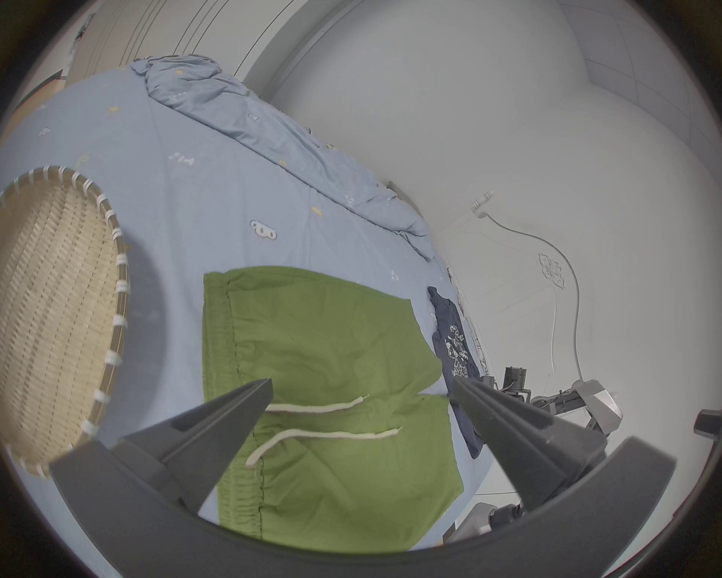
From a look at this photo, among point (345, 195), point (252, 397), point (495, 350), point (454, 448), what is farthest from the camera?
point (495, 350)

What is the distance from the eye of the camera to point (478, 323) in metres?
0.984

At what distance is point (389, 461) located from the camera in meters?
0.245

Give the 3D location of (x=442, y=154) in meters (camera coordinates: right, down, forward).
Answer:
(0.682, -1.129, 1.361)

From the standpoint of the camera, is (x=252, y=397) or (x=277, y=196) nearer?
(x=252, y=397)

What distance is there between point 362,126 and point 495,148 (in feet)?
3.630

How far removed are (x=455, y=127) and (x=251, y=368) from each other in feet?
6.147

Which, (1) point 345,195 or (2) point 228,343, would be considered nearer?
(2) point 228,343

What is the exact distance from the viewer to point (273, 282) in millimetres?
270

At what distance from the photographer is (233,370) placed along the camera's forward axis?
168mm

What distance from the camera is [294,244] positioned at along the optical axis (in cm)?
35.5

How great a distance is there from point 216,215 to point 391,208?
2.165ft

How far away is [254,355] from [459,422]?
0.560m

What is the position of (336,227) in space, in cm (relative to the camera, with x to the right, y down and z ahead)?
(-6.5, -16.4, 50.1)

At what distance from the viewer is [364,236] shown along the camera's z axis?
1.948 feet

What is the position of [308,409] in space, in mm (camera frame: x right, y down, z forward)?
(-60, 137, 196)

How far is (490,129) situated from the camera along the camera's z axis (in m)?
1.132

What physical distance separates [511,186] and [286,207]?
1.438 m

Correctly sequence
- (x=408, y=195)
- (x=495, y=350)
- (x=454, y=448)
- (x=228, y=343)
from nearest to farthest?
(x=228, y=343)
(x=454, y=448)
(x=495, y=350)
(x=408, y=195)

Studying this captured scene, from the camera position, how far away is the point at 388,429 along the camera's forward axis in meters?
0.269

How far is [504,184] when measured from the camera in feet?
3.506

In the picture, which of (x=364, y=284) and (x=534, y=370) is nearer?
(x=364, y=284)

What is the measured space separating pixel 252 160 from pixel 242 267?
12.59 inches
